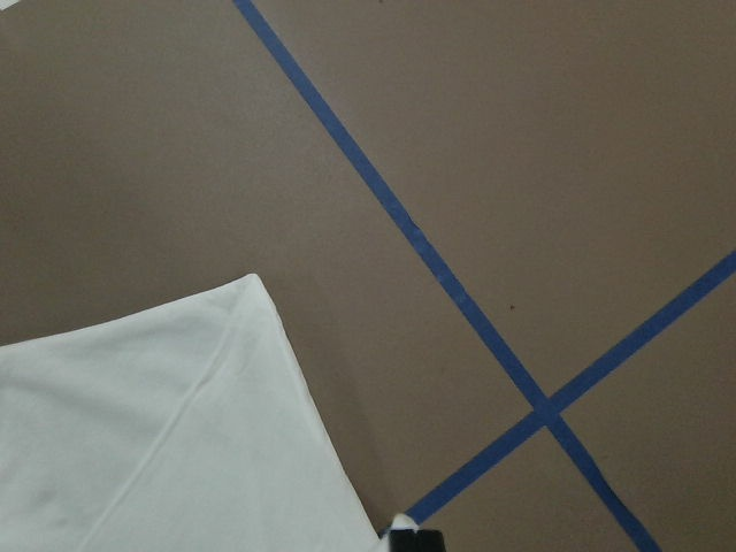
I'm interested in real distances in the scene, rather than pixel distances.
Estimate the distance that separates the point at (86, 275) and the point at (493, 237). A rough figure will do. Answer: 24 centimeters
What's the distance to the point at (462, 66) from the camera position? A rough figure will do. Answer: 34 centimeters
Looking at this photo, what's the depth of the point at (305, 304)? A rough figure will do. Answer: 31 centimeters
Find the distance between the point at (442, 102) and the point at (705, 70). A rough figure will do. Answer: 17 centimeters
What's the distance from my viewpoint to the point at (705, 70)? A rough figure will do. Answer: 34 centimeters
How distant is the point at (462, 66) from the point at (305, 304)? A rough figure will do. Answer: 18 centimeters
